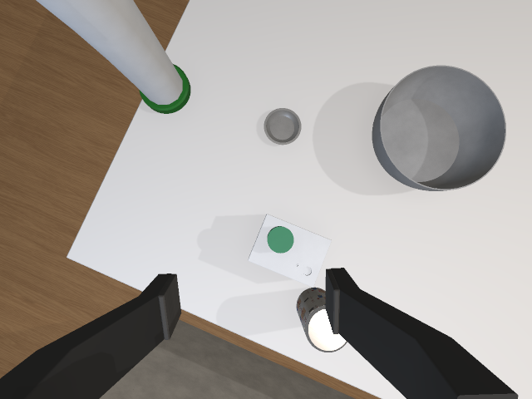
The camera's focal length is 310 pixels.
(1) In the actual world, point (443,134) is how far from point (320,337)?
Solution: 17 inches
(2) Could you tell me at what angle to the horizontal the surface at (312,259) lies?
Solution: 0 degrees
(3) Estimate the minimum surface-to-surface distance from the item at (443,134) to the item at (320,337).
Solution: 9 inches
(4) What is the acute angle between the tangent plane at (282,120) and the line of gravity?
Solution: 88 degrees
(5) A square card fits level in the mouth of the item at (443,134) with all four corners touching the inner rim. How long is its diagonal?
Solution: 8 inches
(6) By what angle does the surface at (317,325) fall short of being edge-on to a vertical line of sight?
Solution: 90 degrees
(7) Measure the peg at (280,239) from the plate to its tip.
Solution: 1 inch
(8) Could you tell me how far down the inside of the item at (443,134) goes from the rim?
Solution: 3 inches
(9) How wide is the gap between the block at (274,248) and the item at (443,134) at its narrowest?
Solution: 6 inches
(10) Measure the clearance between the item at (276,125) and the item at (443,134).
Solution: 5 inches
